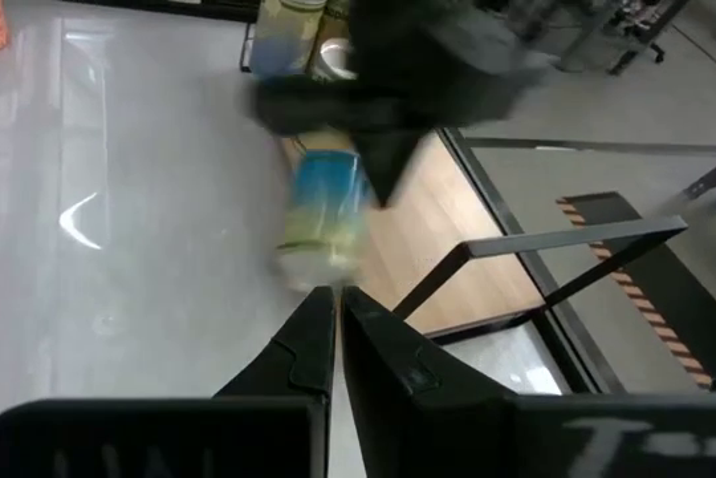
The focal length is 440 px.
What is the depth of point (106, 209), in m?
0.393
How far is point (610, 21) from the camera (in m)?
3.004
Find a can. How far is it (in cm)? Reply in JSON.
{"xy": [272, 61], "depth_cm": 47.3}
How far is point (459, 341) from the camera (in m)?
0.405
